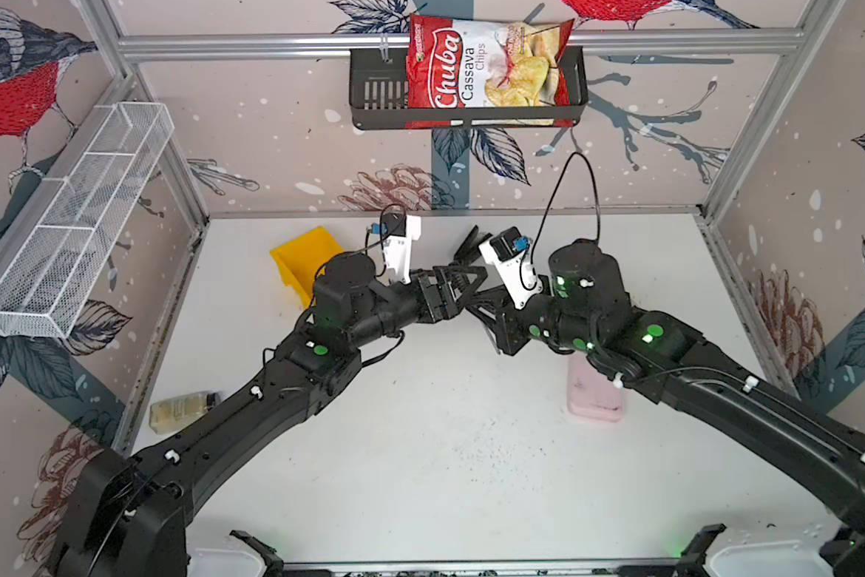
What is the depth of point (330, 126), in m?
1.106
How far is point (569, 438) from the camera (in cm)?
90.1
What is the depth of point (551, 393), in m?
0.951
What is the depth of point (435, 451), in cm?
88.8
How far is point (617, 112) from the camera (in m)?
1.091
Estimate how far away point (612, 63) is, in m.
1.010
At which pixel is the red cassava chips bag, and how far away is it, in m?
(461, 72), 0.897 m
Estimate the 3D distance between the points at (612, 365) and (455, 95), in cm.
53.8
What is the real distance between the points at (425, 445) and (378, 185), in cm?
59.0
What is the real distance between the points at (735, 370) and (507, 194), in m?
0.788
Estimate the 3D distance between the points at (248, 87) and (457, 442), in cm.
75.9
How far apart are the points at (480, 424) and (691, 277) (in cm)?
55.8
